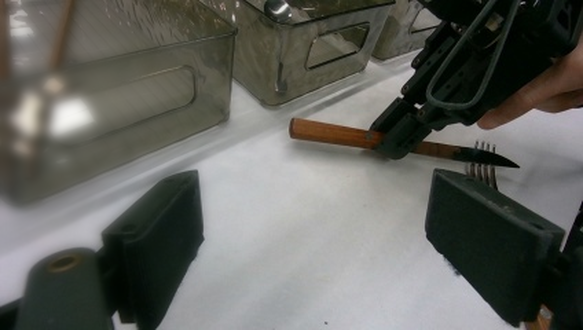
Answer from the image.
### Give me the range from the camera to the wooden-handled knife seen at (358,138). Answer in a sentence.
The camera is 9.3 in from the wooden-handled knife seen at (358,138).

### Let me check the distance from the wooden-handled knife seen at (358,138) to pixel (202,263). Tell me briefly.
approx 5.7 in

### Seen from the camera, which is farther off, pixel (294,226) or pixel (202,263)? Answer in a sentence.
My answer is pixel (294,226).

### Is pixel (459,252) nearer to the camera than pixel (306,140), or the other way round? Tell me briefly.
Pixel (459,252).

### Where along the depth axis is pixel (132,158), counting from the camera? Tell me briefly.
About 7.8 in.

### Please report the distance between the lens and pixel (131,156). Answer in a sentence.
The depth is 7.7 in.

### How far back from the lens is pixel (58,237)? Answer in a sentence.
Pixel (58,237) sits about 6.4 in away.

